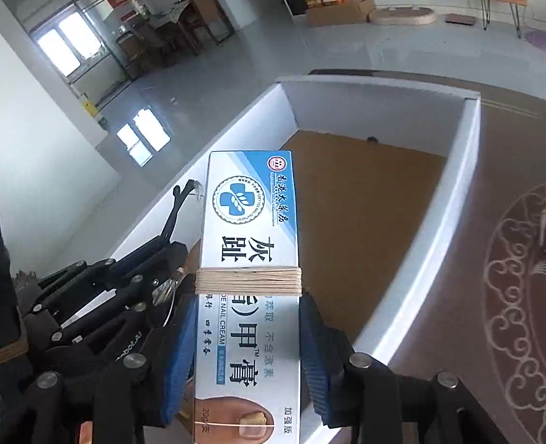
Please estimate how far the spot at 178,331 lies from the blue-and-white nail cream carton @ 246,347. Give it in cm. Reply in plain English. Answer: Straight-line distance, the spot at 178,331 to the blue-and-white nail cream carton @ 246,347: 2.9cm.
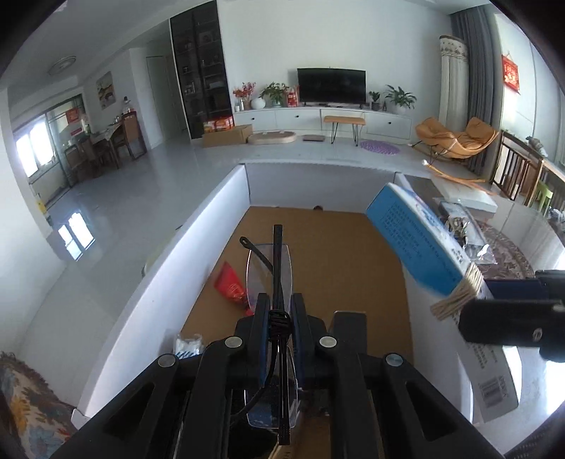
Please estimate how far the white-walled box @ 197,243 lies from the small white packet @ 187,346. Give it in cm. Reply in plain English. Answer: Straight-line distance, the white-walled box @ 197,243 to the small white packet @ 187,346: 14.0cm.
